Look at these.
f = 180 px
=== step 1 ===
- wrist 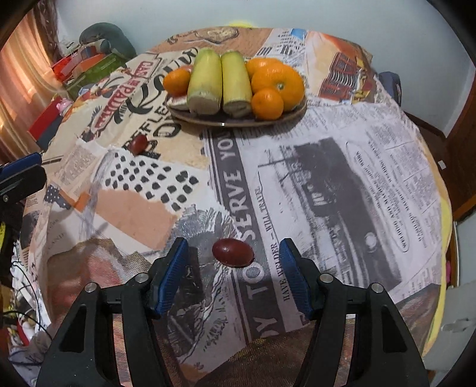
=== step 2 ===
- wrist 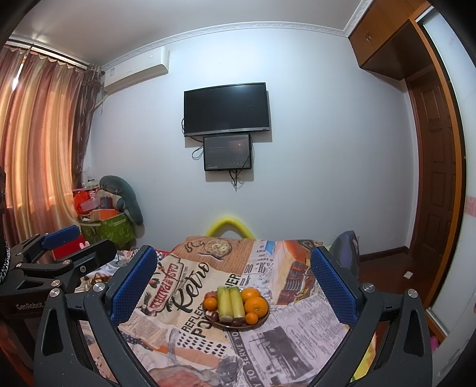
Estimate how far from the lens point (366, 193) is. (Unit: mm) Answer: 1415 millimeters
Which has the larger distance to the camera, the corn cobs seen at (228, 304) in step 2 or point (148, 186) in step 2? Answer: Point (148, 186) in step 2
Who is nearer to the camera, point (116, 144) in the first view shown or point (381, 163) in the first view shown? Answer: Point (381, 163) in the first view shown
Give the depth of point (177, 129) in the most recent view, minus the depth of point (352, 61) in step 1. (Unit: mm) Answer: 1286 millimeters
